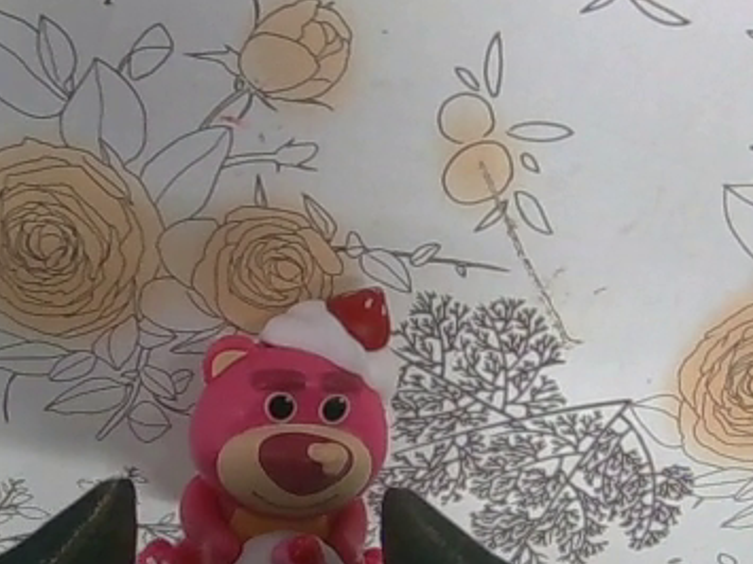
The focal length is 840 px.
### If the gripper stays perfectly still, does the red-and-white hat have to move to the right to line up with it? (yes/no)
no

### so is the glossy pink plastic bear figurine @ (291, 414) more than 1 cm from the fingertips in a straight line or what? (yes/no)
yes

### In the image, going from the glossy pink plastic bear figurine to the red-and-white hat, is the direction up or down?
up

